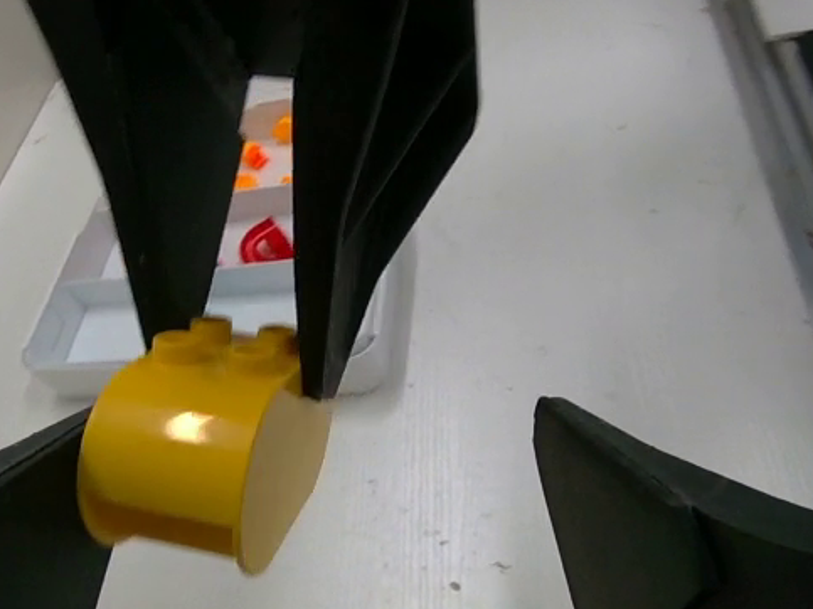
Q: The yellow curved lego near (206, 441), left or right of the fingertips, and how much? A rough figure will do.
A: Left 20 mm
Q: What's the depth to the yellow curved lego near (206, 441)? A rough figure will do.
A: Approximately 110 mm
